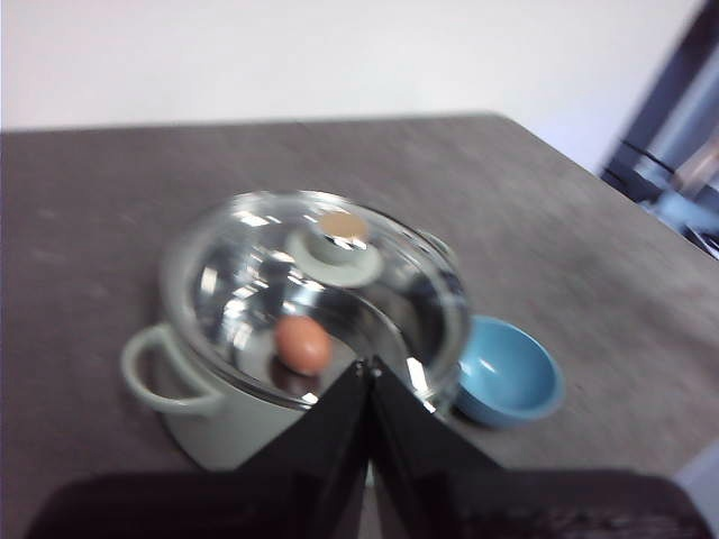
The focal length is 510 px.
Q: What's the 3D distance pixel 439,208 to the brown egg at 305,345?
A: Around 0.418 meters.
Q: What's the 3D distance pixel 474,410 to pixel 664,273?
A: Around 0.515 meters.
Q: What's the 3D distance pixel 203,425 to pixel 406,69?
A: Around 0.801 meters.
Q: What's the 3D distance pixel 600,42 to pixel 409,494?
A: Around 1.353 meters.
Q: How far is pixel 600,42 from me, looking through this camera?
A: Maybe 1.186 meters.
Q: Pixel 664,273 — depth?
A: It's roughly 0.804 meters from the lens.
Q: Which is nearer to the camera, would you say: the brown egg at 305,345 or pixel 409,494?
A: Pixel 409,494 is closest.
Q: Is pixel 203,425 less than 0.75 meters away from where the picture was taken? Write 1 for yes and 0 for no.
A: 1
